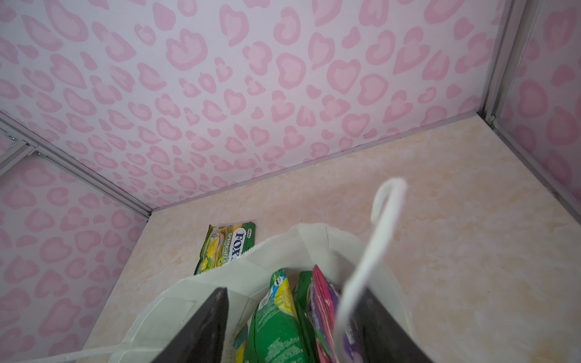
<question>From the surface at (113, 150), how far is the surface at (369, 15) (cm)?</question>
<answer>As the crow flies, the surface at (113, 150) to the surface at (369, 15) is 79.4 cm.</answer>
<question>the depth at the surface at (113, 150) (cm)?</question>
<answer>From where the picture was taken, the surface at (113, 150) is about 65.6 cm away.</answer>
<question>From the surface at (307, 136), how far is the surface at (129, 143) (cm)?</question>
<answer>The vector from the surface at (307, 136) to the surface at (129, 143) has a length of 55.5 cm.</answer>
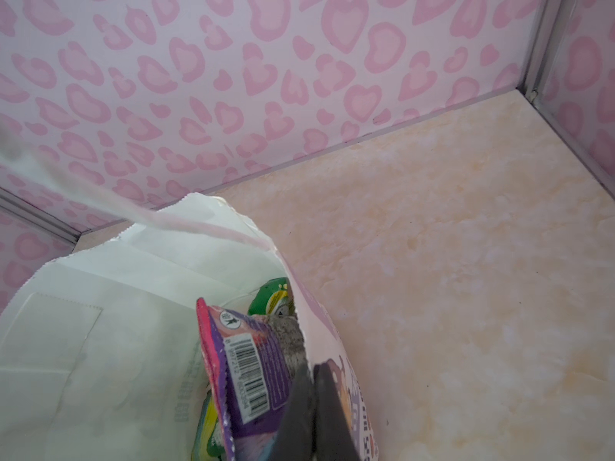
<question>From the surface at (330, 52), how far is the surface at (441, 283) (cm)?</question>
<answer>As the crow flies, the surface at (330, 52) to the surface at (441, 283) is 38.9 cm.</answer>
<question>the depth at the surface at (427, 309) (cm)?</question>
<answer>From where the picture was taken, the surface at (427, 309) is about 32.7 cm away.</answer>
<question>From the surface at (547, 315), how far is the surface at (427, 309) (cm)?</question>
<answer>The vector from the surface at (547, 315) to the surface at (427, 309) has a length of 12.2 cm.</answer>
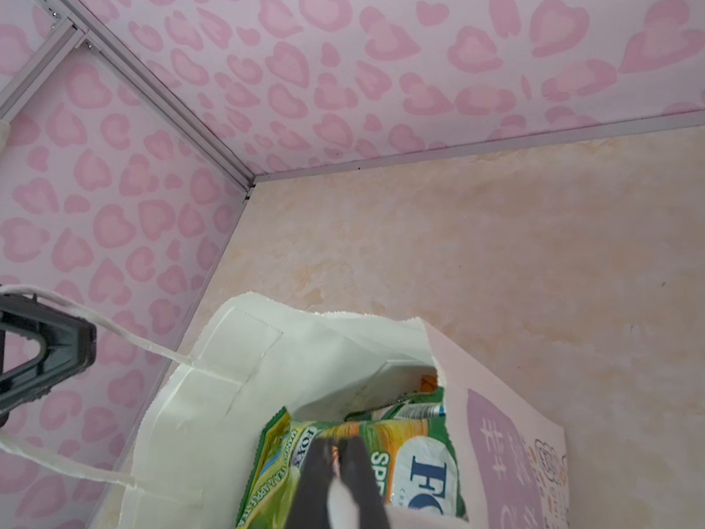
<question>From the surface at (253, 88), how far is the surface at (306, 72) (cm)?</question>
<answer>As the crow flies, the surface at (253, 88) to the surface at (306, 72) is 11.9 cm.</answer>
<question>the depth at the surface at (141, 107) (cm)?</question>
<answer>From where the picture was taken, the surface at (141, 107) is about 73.0 cm away.</answer>
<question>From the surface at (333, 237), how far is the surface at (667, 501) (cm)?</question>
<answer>The vector from the surface at (333, 237) to the surface at (667, 501) has a length of 45.5 cm.</answer>
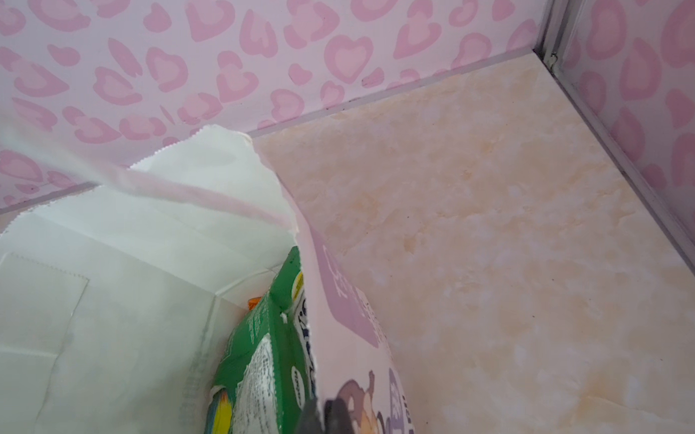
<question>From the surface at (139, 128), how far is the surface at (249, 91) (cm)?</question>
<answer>As the crow flies, the surface at (139, 128) to the surface at (249, 91) is 20.1 cm.</answer>
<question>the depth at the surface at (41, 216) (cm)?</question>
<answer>From where the picture was taken, the surface at (41, 216) is about 16.1 cm away.</answer>
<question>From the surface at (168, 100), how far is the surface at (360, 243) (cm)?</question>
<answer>The vector from the surface at (168, 100) to the surface at (360, 243) has a length of 37.7 cm.</answer>
